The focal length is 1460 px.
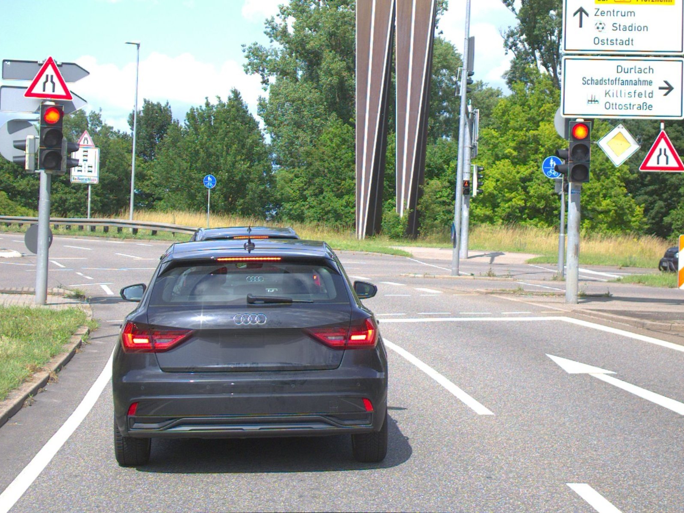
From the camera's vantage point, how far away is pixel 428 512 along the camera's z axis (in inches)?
307

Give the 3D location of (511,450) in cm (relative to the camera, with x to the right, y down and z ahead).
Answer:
(114, 130, 989)

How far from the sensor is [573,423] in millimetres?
11264

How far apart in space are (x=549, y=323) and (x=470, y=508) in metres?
13.9

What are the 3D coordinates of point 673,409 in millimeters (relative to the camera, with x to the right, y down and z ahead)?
(2746, 1257, 12192)

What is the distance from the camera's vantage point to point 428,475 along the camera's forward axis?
9013mm

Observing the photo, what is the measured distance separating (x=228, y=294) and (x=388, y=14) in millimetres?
58578

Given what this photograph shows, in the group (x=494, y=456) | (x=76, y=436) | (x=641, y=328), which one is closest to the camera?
(x=494, y=456)

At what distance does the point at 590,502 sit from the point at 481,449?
185cm

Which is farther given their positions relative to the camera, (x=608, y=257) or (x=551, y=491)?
(x=608, y=257)

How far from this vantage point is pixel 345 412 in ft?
28.6

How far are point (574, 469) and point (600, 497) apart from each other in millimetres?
1036

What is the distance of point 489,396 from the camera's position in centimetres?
1287

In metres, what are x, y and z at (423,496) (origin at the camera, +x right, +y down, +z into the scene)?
(0.46, 1.35, 8.29)

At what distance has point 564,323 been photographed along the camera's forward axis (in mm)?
21429

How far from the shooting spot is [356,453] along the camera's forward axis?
8915 mm

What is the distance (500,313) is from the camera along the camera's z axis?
23396 millimetres

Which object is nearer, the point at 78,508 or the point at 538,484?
the point at 78,508

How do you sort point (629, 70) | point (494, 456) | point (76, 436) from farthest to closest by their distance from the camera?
point (629, 70) → point (76, 436) → point (494, 456)

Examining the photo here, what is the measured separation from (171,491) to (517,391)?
17.8ft

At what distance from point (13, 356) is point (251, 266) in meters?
6.39

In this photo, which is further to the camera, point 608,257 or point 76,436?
point 608,257

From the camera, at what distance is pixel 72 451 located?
9.92m
